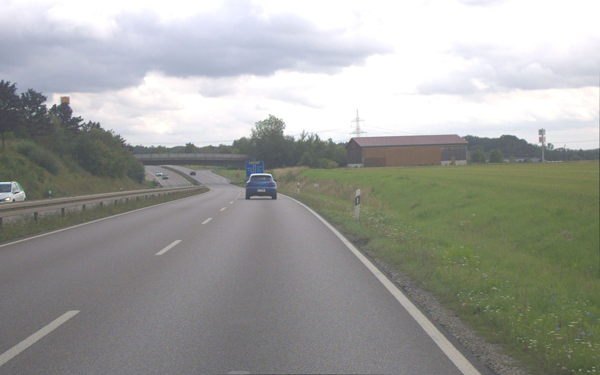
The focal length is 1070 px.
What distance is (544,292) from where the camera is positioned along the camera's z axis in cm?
1359

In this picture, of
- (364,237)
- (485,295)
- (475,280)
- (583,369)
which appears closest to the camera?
(583,369)

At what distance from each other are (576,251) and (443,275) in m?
5.41

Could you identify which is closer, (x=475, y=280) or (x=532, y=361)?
(x=532, y=361)

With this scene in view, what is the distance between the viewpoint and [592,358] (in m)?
8.26

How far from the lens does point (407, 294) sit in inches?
515

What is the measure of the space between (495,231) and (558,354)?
59.2ft

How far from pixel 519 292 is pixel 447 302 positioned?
1813 mm

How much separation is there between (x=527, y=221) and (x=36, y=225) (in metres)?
12.5

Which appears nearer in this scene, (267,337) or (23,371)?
(23,371)

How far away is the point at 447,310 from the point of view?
12051 millimetres

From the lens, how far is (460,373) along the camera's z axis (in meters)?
8.07

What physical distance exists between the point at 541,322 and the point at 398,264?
704 cm

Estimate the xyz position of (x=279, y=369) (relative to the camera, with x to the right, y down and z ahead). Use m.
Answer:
(-0.14, 1.41, 8.20)

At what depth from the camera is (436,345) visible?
365 inches

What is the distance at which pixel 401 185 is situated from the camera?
62995 millimetres

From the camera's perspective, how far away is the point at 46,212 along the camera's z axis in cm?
3104

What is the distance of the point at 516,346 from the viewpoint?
951 centimetres

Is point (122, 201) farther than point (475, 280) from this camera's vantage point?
Yes

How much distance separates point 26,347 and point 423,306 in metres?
4.64

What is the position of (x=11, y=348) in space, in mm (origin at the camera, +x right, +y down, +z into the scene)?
(-2476, 1410, 9241)

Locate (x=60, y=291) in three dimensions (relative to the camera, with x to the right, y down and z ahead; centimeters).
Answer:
(-302, 136, 1362)

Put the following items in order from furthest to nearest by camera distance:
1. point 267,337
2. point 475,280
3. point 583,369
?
point 475,280 > point 267,337 > point 583,369
